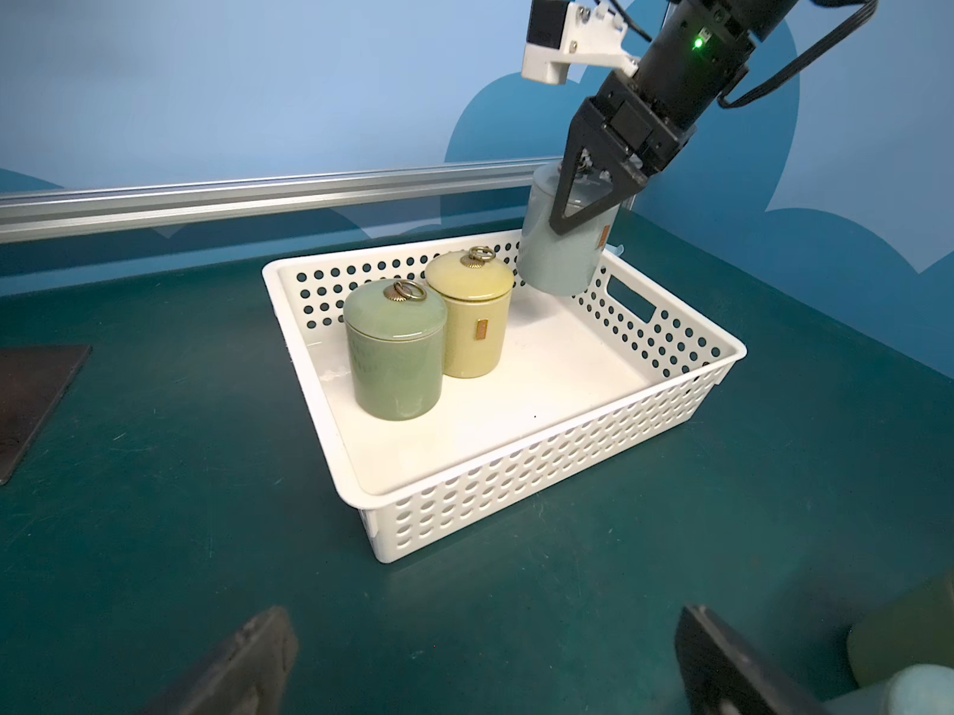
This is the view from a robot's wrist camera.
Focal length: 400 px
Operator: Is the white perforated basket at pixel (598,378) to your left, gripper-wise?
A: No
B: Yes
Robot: A
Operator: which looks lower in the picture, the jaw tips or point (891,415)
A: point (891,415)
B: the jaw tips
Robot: B
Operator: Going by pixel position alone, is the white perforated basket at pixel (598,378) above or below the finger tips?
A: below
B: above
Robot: B
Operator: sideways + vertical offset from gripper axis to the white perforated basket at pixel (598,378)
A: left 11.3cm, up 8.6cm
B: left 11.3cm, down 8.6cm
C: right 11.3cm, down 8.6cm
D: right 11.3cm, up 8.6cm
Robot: C
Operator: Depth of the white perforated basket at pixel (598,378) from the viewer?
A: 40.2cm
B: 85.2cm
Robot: A
